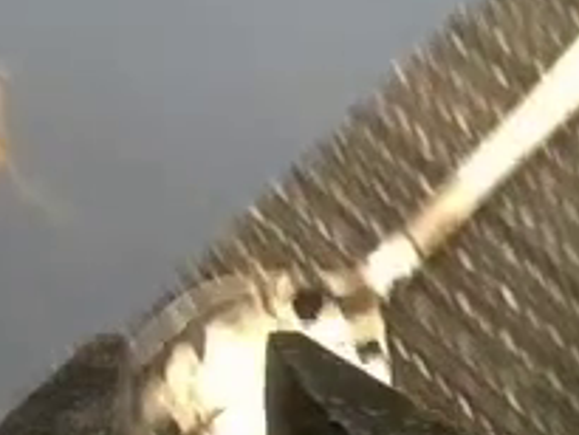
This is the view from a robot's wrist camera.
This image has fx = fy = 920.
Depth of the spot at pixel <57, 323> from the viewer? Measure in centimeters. Approximately 18.2 cm
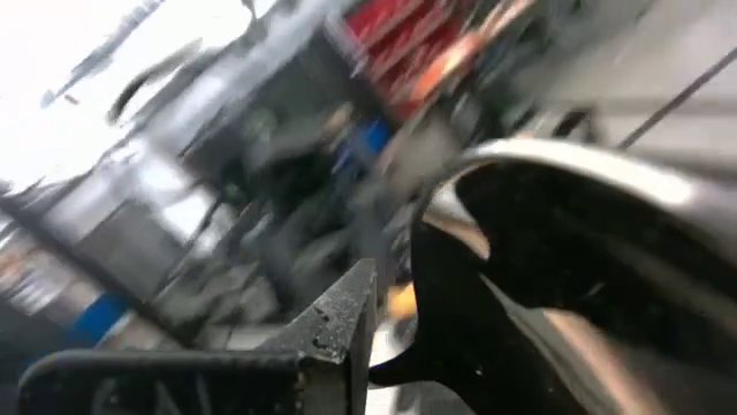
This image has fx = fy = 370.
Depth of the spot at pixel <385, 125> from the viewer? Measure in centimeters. Approximately 371.9 cm
